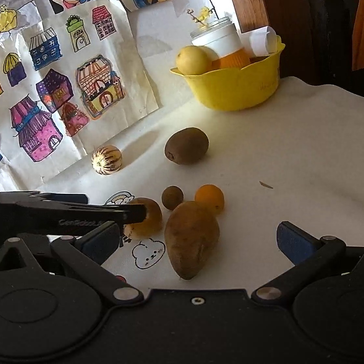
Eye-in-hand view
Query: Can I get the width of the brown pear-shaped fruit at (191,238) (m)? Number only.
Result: 0.049
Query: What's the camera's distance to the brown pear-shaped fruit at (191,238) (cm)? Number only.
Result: 20.8
